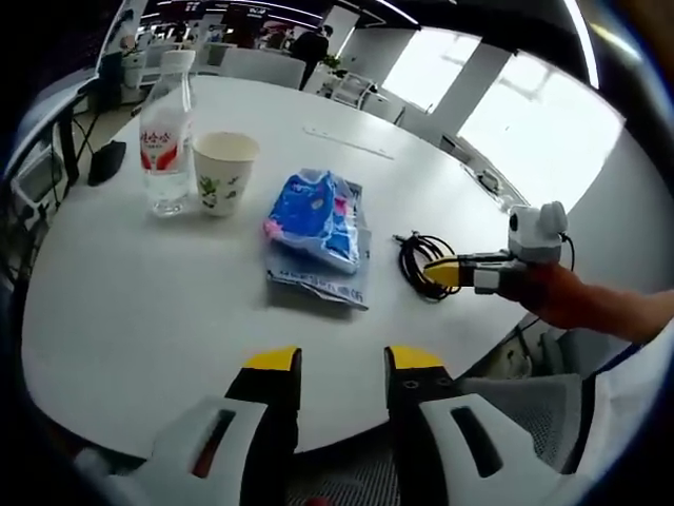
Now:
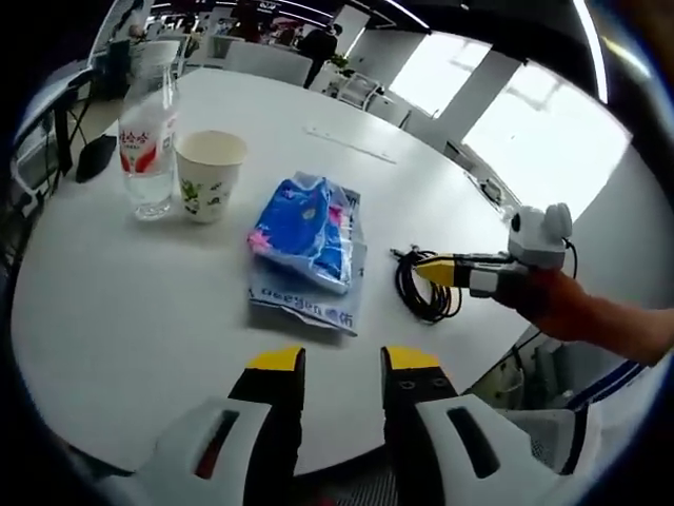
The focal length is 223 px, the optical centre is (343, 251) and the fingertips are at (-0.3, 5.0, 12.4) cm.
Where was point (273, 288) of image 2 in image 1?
[289, 269]
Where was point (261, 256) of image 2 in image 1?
[277, 241]
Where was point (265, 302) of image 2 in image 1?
[285, 279]
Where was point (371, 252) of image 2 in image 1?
[375, 238]
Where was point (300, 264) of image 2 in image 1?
[313, 246]
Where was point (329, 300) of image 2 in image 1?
[339, 280]
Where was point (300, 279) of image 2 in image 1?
[313, 262]
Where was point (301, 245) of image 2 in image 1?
[312, 230]
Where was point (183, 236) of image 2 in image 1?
[201, 229]
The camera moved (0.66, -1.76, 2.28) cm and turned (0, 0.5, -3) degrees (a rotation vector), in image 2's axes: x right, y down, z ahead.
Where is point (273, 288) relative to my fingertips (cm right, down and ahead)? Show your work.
In image 1: (289, 269)
Lens distortion: small
Corrected for the turn = (289, 269) rotated by (0, -0.5, 3) degrees = (286, 266)
Parallax in y = 266 - 288 = -22 px
Pixels from centre = 266 - 251 = 15 px
Depth = (focal length * move down - pixels from centre * move ahead) / parallax = (223 * (-1.76) - 15 * 2.28) / (-22) = (-392.48 - 34.2) / (-22) = -426.68 / (-22) = 19.4 cm
Right of the camera ≈ -6.4 cm
Down from the camera ≈ 3.3 cm
Offset = (right, down, depth) - fingertips = (-6.4, 3.3, 19.4) - (-0.3, 5.0, 12.4) = (-6.1, -1.7, 7.0) cm
Between the fingers? no
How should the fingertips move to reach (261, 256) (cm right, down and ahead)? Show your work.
In image 1: (277, 241)
Lens distortion: small
Corrected for the turn = (277, 241) rotated by (0, -0.5, 3) degrees = (275, 237)
Parallax in y = 237 - 256 = -19 px
Pixels from centre = 237 - 251 = -14 px
Depth = (focal length * move down - pixels from centre * move ahead) / parallax = (223 * (-1.76) - (-14) * 2.28) / (-19) = (-392.48 - (-31.92)) / (-19) = -360.56 / (-19) = 19.0 cm
Right of the camera ≈ -7.3 cm
Down from the camera ≈ 0.5 cm
Offset = (right, down, depth) - fingertips = (-7.3, 0.5, 19.0) - (-0.3, 5.0, 12.4) = (-7.0, -4.5, 6.6) cm
Between the fingers? no
